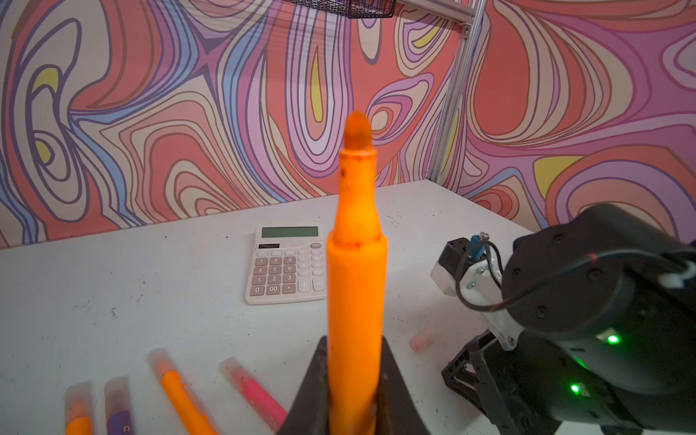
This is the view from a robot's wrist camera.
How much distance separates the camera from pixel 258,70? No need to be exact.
Approx. 0.50 m.
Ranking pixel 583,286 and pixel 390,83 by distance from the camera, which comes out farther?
Pixel 390,83.
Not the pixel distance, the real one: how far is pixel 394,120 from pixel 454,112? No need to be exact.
Approx. 0.23 m.
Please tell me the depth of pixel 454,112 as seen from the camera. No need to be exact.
Approx. 0.80 m.
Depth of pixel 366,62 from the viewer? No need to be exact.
Approx. 0.61 m.
